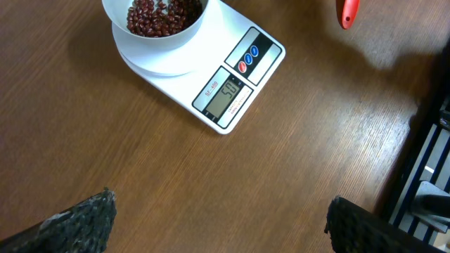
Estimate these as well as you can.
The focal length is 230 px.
how far ahead of the gripper tips is the scale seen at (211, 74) along its axis
In metres, please. Digits only.
0.231
Check whether the scale lies right of the TCP. (yes/no)
no
How big is the gap between the gripper tips and the white bowl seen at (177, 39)? In metres, please. Digits only.
0.212
